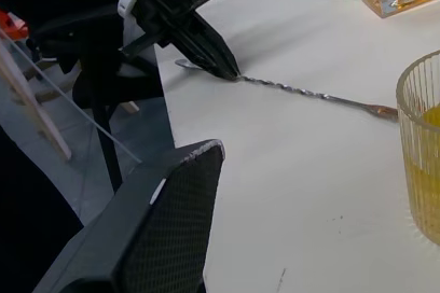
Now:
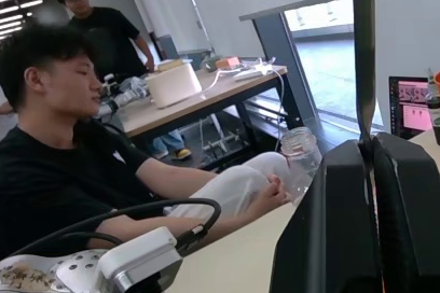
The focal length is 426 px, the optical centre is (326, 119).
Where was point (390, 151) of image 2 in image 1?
on the gripper
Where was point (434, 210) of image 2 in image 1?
on the gripper
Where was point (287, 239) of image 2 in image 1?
on the gripper
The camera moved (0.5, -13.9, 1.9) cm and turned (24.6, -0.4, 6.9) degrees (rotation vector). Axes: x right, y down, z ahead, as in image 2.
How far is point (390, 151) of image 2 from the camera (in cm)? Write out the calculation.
Same point in image 1: it moves with the camera, so can't triangulate
Depth by eye ~ 8.1 cm
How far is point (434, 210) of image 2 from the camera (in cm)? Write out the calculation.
Same point in image 1: it moves with the camera, so can't triangulate
Depth by eye ~ 6.7 cm
